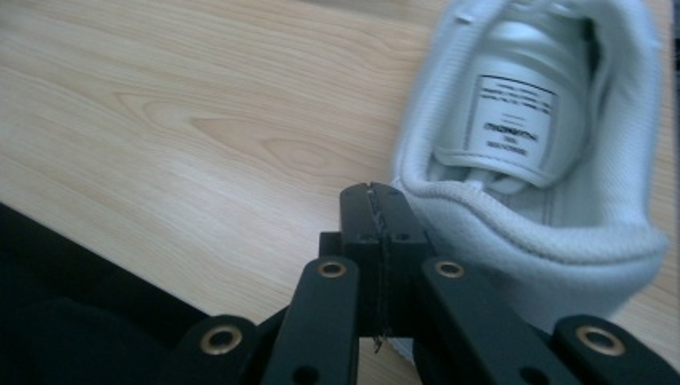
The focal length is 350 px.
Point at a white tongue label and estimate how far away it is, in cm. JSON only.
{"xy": [530, 111], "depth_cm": 17.6}
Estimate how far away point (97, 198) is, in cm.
21.0
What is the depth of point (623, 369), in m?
0.049
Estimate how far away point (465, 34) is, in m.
0.166
